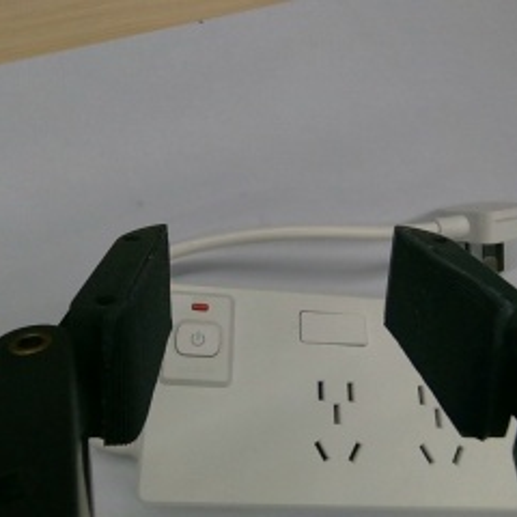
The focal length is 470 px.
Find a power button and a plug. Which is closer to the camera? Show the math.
Power button: pixel (199, 337), depth ≈ 19.0 cm
Plug: pixel (502, 220), depth ≈ 22.6 cm
Compare the depths: 19.0 < 22.6
Closer to the camera: power button
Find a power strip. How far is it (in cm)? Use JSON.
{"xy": [300, 421], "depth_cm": 18.6}
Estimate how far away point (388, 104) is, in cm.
29.0
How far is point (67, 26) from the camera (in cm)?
28.3
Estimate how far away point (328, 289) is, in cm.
23.7
